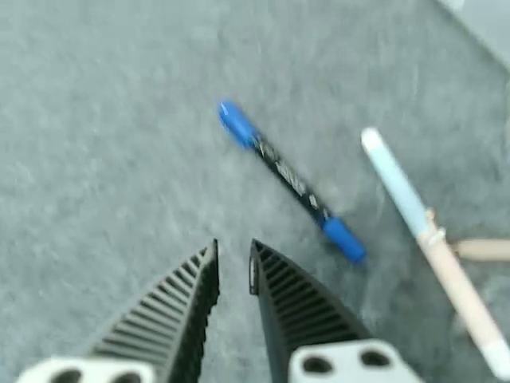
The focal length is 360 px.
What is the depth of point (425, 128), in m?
0.214
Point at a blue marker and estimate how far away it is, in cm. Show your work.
Pixel: (288, 180)
Opposite edges: (219, 104), (362, 261)
Span in pixels = sqrt((362 - 219)**2 + (261 - 104)**2) = 212 px
Real span ~ 13.0 cm
Depth = focal length * real span / span in pixels = 360 * 13.0 / 212 = 22.1 cm
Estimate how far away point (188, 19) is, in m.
0.285
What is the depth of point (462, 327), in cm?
17.3
